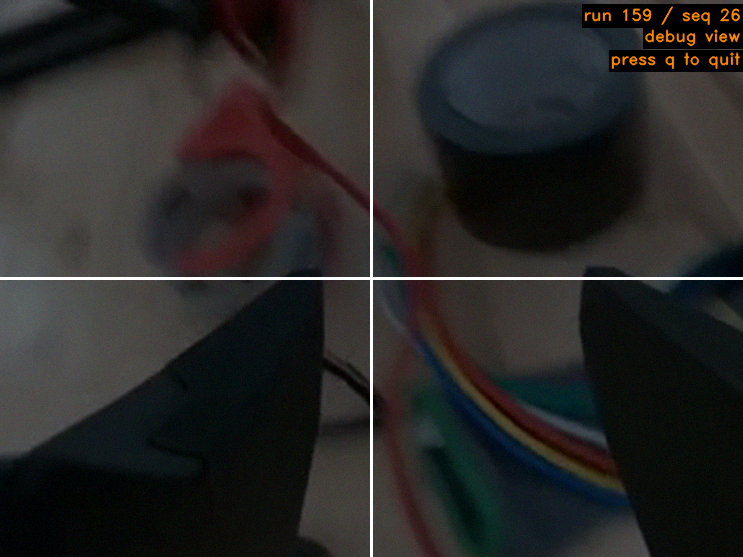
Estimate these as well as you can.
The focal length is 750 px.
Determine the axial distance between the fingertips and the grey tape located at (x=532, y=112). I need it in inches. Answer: 8.7
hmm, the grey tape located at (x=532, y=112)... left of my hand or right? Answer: right
